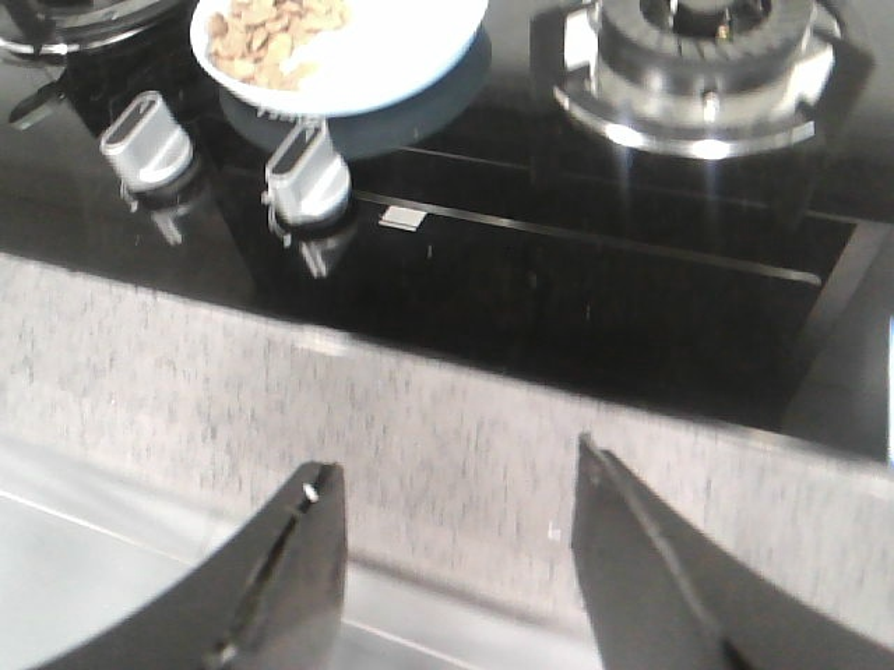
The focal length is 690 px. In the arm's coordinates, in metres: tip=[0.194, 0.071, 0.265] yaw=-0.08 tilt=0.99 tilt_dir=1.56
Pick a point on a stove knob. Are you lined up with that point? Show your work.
Stove knob: pixel (309, 177)
Where the gripper would land, going straight down: (511, 666)
Offset right in the image: about -0.081 m
Offset up in the image: about 0.209 m
Image right, in the arm's axes = (cos(yaw), sin(yaw)) = (cos(-0.08), sin(-0.08)) = (0.997, -0.080)
Image up, in the arm's axes = (-sin(yaw), cos(yaw)) = (0.080, 0.997)
Move = offset right * image right + offset up * image up = -0.081 * (0.997, -0.080) + 0.209 * (0.080, 0.997) = (-0.064, 0.215) m
Goal = tip + move = (0.194, 0.071) + (-0.064, 0.215) = (0.130, 0.286) m
Length of the move = sqrt((-0.064)^2 + 0.215^2) = 0.224 m
Lined up (within 0.02 m)? 0.224 >= 0.02, so no
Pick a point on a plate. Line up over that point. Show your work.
Plate: pixel (396, 48)
Where the gripper would land, going straight down: (511, 666)
Offset right in the image: about -0.045 m
Offset up in the image: about 0.338 m
Image right, in the arm's axes = (cos(yaw), sin(yaw)) = (cos(-0.08), sin(-0.08)) = (0.997, -0.080)
Image up, in the arm's axes = (-sin(yaw), cos(yaw)) = (0.080, 0.997)
Move = offset right * image right + offset up * image up = -0.045 * (0.997, -0.080) + 0.338 * (0.080, 0.997) = (-0.018, 0.341) m
Goal = tip + move = (0.194, 0.071) + (-0.018, 0.341) = (0.176, 0.412) m
Length of the move = sqrt((-0.018)^2 + 0.341^2) = 0.341 m
Already lined up (within 0.02 m)? 0.341 >= 0.02, so no
